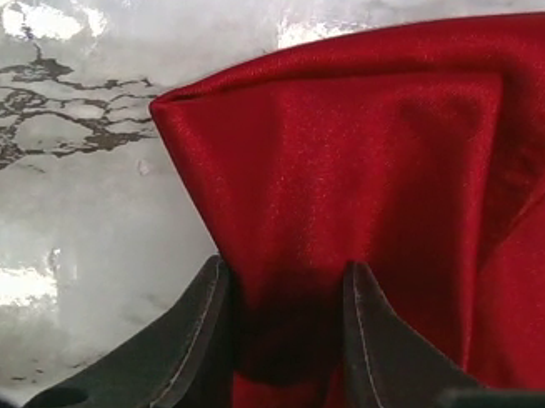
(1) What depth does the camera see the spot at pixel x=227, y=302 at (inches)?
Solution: The distance from the camera to the spot at pixel x=227, y=302 comes out to 4.7 in.
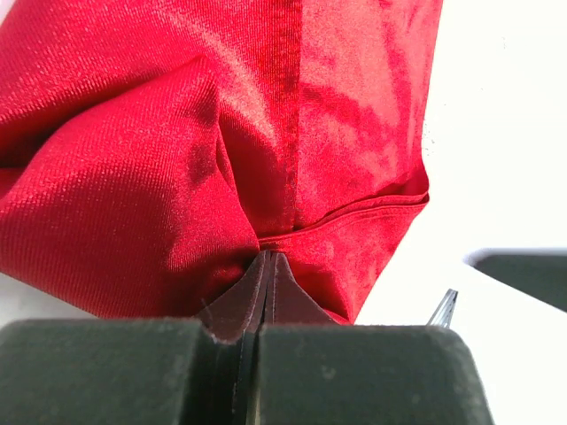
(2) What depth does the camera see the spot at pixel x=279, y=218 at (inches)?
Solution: The distance from the camera to the spot at pixel x=279, y=218 comes out to 5.7 in.
